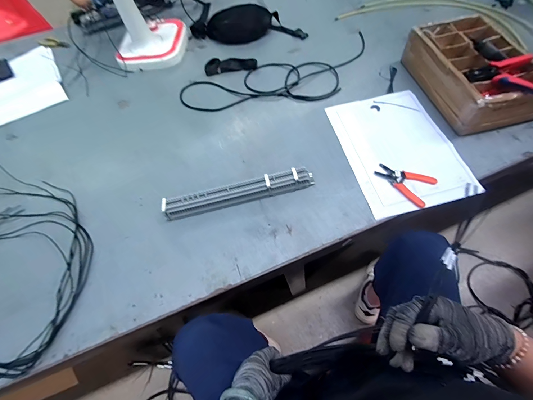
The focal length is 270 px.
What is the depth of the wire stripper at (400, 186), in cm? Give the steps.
Endpoints: (374, 172), (437, 182)
Actual size ≈ 16.8 cm
Size in pixels = √((437 − 374)² + (182 − 172)²) = 64 px
Depth = focal length × actual size / size in pixels = 270 × 16.8 / 64 = 70.9 cm
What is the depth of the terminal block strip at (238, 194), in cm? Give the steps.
Endpoints: (162, 211), (312, 174)
Actual size ≈ 39.4 cm
Size in pixels = √((312 − 162)² + (211 − 174)²) = 154 px
Depth = focal length × actual size / size in pixels = 270 × 39.4 / 154 = 69.1 cm
